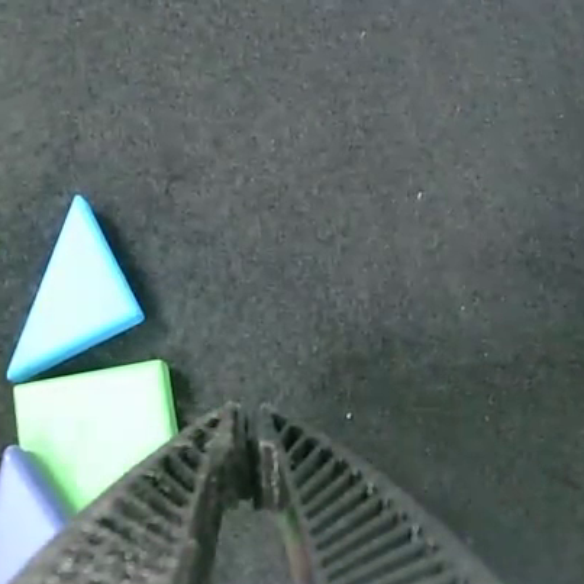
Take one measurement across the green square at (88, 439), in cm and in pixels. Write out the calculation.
True size ≈ 3.5 cm
Opposite edges: (28, 451), (176, 424)
Size in pixels = √((176 - 28)² + (451 - 424)²) = 150 px
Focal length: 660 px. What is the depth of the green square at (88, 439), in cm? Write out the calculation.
Distance = focal length · true size / size in pixels = 660 · 3.5 / 150 = 15.4 cm
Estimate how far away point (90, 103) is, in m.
0.18
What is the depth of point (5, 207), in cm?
17.4
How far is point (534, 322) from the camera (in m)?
0.17
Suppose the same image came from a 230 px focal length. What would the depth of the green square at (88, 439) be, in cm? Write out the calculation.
Distance = focal length · true size / size in pixels = 230 · 3.5 / 150 = 5.4 cm
